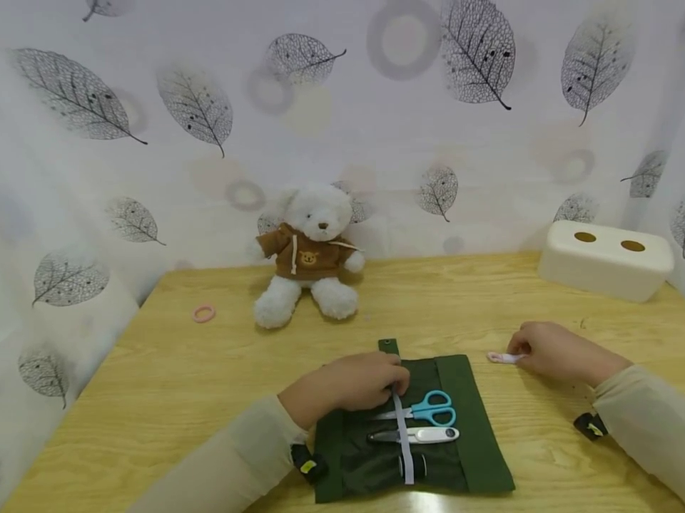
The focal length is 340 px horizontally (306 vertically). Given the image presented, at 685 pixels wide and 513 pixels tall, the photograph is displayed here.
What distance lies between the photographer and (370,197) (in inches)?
25.66

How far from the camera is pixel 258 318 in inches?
22.48

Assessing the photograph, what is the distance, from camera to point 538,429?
0.42m

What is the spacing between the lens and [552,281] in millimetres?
620

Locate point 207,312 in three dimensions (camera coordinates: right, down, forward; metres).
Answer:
(-0.254, 0.116, 0.644)

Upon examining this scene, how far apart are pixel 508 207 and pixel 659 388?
0.39m

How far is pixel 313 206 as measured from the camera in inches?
22.47

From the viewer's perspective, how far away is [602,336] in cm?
51.5

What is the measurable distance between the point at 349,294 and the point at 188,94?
424mm

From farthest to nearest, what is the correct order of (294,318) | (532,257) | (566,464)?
(532,257), (294,318), (566,464)

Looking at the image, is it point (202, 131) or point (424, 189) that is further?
point (424, 189)

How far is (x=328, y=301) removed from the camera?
1.890ft

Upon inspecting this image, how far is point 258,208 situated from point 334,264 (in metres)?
0.19

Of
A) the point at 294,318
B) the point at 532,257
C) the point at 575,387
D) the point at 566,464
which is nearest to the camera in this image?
the point at 566,464

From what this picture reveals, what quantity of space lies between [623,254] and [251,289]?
26.44 inches

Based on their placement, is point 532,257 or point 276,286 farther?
point 532,257

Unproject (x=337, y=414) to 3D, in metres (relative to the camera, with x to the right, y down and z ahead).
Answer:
(-0.007, 0.239, 0.458)

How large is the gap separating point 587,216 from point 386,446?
0.58 meters

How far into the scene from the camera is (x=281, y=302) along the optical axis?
57.9 cm

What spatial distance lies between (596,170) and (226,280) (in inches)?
28.98

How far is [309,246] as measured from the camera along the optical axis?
605mm

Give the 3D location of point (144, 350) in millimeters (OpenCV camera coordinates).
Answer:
(-340, 180, 592)

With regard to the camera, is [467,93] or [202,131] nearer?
[467,93]
